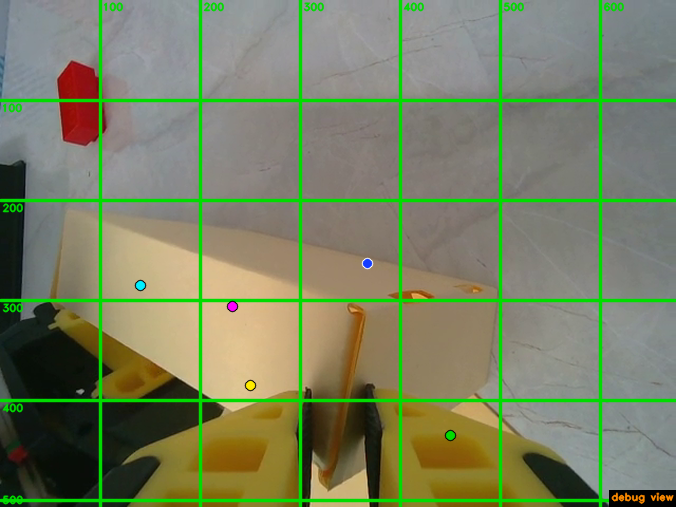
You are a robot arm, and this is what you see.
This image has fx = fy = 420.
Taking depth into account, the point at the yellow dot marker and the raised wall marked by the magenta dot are 2.1 centimeters apart.
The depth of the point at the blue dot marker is 17.4 centimeters.
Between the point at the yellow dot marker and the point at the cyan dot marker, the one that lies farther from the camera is the point at the cyan dot marker.
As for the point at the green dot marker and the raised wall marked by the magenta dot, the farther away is the raised wall marked by the magenta dot.
